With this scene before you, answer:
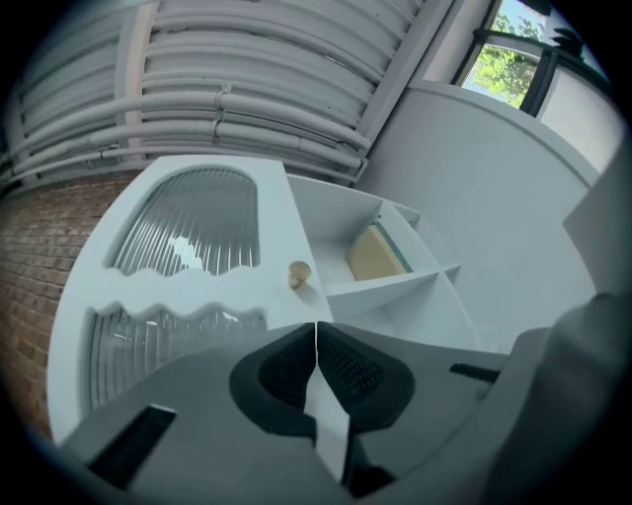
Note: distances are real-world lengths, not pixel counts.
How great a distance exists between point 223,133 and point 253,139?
0.182 m

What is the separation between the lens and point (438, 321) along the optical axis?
0.337 m

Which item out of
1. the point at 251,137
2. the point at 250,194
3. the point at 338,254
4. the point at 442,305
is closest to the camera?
the point at 250,194

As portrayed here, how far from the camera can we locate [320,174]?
1.206 meters

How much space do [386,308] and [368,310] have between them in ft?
0.241

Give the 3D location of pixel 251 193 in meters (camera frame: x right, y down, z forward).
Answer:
(-0.111, -0.096, 0.237)

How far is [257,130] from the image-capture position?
2.356 feet

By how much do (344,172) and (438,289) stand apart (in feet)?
3.622

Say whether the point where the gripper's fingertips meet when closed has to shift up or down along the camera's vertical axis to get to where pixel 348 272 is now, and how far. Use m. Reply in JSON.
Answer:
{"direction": "down", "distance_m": 0.037}

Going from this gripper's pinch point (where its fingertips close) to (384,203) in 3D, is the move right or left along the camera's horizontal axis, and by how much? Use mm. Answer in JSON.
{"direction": "right", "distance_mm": 264}

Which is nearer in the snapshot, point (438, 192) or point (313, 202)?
point (313, 202)

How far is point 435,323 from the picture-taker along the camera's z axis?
344mm

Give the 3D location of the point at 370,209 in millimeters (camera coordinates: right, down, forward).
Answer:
(222, -159, 566)

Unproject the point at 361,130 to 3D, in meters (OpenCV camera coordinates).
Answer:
(0.426, -1.091, 1.121)

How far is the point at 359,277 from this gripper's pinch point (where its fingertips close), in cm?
45.1

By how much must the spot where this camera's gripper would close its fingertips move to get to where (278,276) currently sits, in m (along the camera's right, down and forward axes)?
(-0.046, -0.025, 0.040)

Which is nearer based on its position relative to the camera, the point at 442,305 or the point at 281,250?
the point at 281,250

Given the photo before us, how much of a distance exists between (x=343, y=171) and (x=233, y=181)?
3.601ft

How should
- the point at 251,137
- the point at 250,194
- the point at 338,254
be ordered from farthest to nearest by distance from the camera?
1. the point at 251,137
2. the point at 338,254
3. the point at 250,194

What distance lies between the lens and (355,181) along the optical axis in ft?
3.928

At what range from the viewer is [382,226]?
1.771 feet

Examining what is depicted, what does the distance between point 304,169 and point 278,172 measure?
881 millimetres

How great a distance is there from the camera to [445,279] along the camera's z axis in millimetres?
344

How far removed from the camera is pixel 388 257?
1.422 ft

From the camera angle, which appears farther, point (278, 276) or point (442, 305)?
point (442, 305)

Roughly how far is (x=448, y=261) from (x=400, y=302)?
342 mm

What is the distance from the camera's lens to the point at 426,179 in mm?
791
